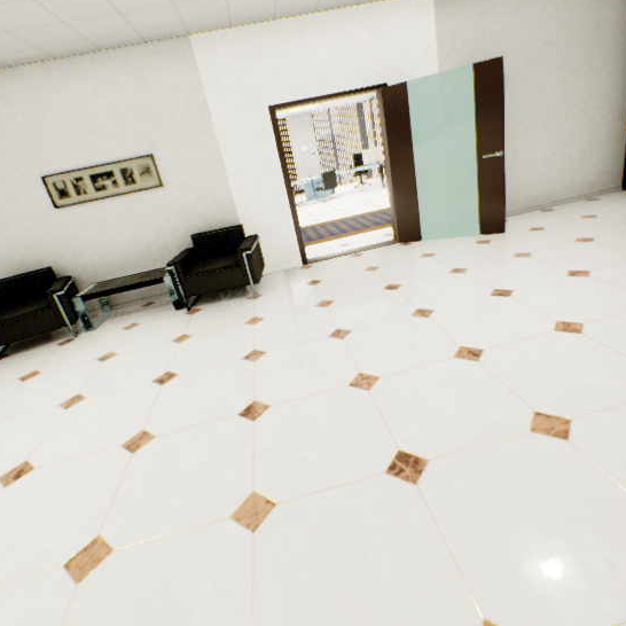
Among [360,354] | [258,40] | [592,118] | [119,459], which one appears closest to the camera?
[119,459]

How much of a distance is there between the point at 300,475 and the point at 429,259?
3.33 m

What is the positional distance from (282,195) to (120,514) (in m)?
4.06

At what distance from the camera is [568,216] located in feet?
16.3

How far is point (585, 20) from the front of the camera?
4.67 meters

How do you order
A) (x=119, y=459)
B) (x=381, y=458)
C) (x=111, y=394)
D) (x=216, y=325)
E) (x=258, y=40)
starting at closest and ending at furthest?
(x=381, y=458)
(x=119, y=459)
(x=111, y=394)
(x=216, y=325)
(x=258, y=40)

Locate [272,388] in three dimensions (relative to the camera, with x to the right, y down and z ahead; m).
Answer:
(-0.29, 0.53, 2.63)

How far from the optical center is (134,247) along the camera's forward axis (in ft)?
16.2

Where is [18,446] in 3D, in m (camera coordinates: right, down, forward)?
(-2.03, 0.92, 2.62)

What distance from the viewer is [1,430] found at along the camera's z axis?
9.37ft

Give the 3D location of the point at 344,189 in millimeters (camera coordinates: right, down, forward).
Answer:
(1207, -4709, 13742)

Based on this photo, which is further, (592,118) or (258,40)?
(592,118)

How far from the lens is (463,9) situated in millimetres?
4428

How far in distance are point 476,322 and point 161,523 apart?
8.06 feet

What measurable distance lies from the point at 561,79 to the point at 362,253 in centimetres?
364

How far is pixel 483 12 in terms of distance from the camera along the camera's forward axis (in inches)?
176

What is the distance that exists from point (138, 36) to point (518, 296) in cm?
472

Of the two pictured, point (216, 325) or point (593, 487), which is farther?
point (216, 325)

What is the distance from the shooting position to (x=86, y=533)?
1.83 metres

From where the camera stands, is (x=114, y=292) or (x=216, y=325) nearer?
(x=216, y=325)

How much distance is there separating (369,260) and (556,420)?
333 centimetres

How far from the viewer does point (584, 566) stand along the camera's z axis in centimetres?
128

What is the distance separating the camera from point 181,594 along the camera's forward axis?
1.48 metres
